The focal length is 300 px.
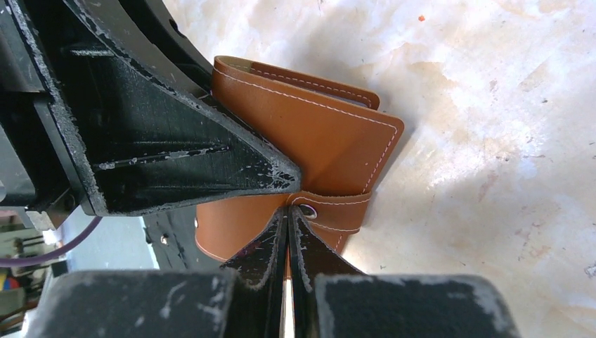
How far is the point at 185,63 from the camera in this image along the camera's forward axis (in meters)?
0.126

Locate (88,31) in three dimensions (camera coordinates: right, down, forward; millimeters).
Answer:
(-66, -44, 94)

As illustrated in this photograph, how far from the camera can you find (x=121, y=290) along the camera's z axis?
3.2cm

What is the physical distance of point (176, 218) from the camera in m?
0.279

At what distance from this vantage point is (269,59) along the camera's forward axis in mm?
191

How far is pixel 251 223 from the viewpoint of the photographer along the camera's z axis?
0.150 m

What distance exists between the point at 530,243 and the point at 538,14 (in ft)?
0.259

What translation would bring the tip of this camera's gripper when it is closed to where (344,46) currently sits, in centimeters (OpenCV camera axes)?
(2.7, -8.3, 0.5)

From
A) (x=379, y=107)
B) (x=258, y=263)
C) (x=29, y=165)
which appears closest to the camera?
(x=258, y=263)

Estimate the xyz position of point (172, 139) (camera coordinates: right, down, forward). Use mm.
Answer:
(-49, -12, 118)

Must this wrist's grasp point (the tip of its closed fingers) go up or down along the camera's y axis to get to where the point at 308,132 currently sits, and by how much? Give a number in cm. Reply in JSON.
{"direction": "up", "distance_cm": 3.7}

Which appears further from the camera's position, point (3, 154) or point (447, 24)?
point (447, 24)

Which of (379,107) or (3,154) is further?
(379,107)

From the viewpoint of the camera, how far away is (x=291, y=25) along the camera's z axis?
0.177 metres

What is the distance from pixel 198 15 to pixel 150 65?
17.4 centimetres

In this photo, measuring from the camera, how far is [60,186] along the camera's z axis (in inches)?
4.42

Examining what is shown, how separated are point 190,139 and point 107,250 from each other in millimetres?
402

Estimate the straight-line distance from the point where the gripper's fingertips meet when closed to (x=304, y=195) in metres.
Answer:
0.015

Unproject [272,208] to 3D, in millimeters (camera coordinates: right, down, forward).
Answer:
(-12, 18, 145)

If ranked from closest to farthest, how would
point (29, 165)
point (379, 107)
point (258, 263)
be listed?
point (258, 263)
point (29, 165)
point (379, 107)

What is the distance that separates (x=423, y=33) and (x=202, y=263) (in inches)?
9.09

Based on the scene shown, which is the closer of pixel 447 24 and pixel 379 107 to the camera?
pixel 447 24

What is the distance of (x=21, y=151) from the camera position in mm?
99

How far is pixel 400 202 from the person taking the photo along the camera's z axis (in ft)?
0.457

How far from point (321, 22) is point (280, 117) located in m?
0.072

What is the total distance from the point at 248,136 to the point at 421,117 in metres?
0.074

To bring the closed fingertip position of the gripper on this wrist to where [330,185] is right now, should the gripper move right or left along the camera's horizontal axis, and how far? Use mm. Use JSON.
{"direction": "right", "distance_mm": 19}
